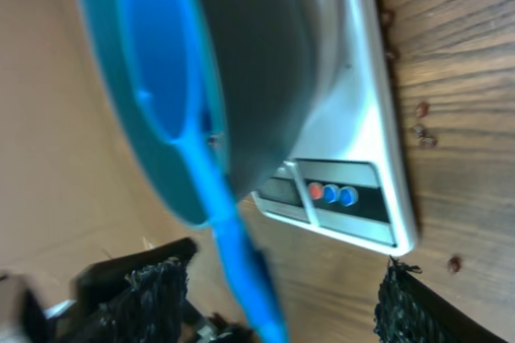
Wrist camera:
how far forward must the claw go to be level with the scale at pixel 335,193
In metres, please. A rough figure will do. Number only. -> 0.10
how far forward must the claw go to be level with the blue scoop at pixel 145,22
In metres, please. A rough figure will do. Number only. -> 0.11
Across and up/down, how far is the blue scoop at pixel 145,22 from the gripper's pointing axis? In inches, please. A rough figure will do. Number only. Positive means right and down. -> -3, -3
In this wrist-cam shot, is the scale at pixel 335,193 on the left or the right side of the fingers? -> right
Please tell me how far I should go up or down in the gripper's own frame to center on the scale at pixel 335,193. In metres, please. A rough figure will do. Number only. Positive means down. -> 0.03
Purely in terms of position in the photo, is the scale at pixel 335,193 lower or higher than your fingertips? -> higher
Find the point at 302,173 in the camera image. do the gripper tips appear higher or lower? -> lower
